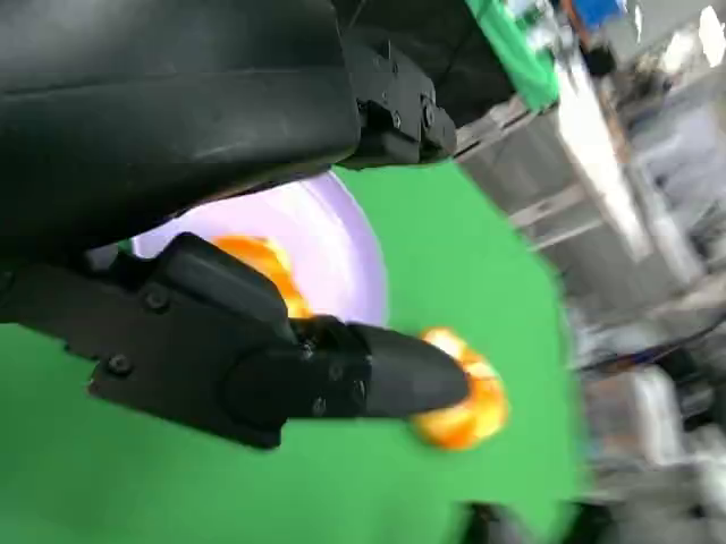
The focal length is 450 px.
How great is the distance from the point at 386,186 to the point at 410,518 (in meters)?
0.315

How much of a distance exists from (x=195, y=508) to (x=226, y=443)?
0.036 metres

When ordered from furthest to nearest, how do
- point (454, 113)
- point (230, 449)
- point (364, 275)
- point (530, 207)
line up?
point (530, 207) → point (454, 113) → point (364, 275) → point (230, 449)

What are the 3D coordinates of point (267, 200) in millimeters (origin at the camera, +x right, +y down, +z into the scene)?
(-78, -57, 343)

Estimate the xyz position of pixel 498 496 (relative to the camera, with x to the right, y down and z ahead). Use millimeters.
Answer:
(121, 210, 414)

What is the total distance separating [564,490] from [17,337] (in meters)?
0.539

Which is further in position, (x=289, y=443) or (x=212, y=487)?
(x=289, y=443)

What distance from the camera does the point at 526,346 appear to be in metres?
0.581

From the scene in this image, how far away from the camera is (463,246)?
0.558 m

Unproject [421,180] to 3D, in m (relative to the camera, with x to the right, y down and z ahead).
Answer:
(0.063, -0.113, 0.543)

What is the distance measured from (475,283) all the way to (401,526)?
0.301 metres

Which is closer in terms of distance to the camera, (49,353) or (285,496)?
(49,353)

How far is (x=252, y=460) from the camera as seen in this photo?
0.260 m

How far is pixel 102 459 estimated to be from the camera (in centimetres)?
20.7

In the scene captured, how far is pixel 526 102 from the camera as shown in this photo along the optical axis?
1006 millimetres

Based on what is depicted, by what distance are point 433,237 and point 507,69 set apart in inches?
24.94

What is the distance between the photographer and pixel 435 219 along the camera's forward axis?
53.1cm

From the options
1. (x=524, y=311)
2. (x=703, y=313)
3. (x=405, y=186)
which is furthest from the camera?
(x=703, y=313)

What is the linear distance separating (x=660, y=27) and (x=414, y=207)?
1.107 metres

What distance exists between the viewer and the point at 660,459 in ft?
5.305

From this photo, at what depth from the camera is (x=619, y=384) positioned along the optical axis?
5.944ft

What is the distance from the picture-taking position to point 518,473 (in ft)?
1.495

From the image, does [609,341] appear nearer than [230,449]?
No
